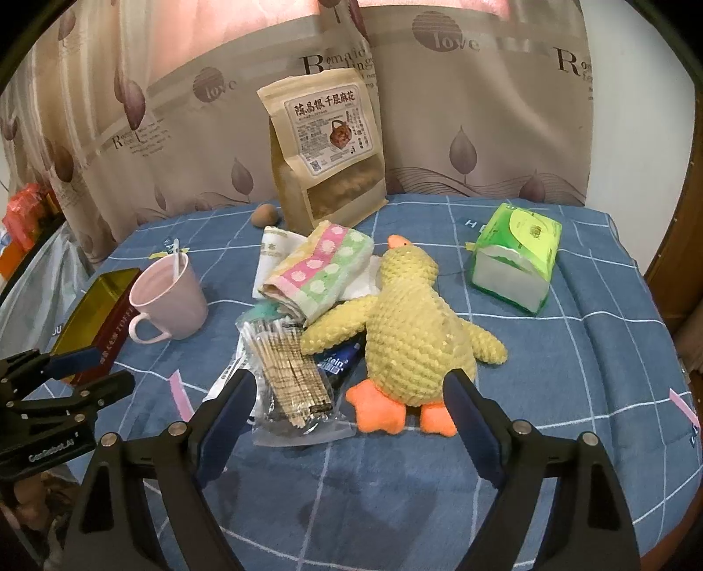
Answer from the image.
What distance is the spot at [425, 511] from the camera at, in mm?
It's about 148 mm away.

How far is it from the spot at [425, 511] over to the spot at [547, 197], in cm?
Best guess: 54.2 cm.

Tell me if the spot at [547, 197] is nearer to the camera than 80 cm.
Yes.

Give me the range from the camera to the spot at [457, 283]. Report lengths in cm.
It's about 30.6 cm away.

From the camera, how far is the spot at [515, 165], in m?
Estimated at 0.378 m.

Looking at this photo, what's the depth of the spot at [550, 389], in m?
0.195 m from the camera.

